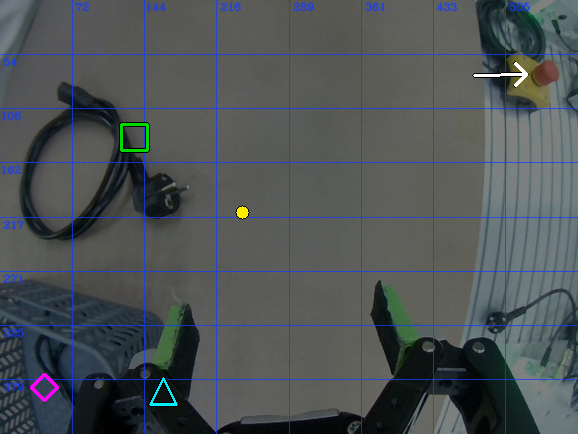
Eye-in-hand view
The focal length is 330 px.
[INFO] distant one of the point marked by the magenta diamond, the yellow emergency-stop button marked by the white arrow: The yellow emergency-stop button marked by the white arrow
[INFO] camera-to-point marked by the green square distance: 29.6 cm
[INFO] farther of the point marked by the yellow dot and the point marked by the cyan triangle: The point marked by the yellow dot
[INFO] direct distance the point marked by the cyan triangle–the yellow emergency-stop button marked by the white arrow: 59.4 cm
